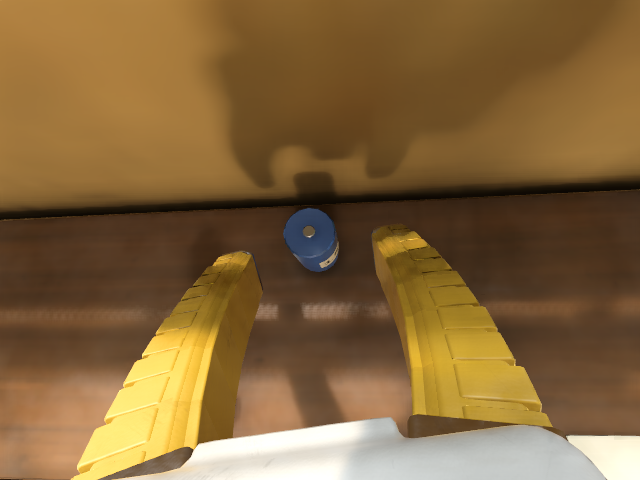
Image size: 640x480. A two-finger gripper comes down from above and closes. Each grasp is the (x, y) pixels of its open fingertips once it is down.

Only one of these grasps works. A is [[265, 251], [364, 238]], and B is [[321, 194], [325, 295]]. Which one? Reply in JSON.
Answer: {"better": "A", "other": "blocked"}

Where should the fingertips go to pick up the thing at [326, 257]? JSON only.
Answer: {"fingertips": [[265, 230], [366, 256]]}

